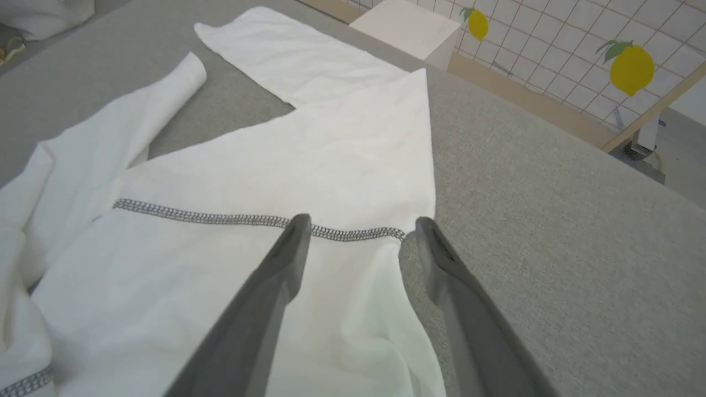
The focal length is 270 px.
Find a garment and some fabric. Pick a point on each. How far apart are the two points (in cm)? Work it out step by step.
Garment: pixel (150, 268), depth ≈ 17.2 cm
Fabric: pixel (575, 236), depth ≈ 18.4 cm
Difference in the image plane ≈ 28.5 cm
Depth difference = 18.4 − 17.2 = 1.2 cm
Straight-line distance = √(difference in the image plane² + depth difference²) = √(28.5² + 1.2²) = 28.5 cm
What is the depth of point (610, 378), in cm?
14.2
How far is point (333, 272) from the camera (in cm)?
16.9
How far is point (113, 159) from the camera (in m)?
0.200
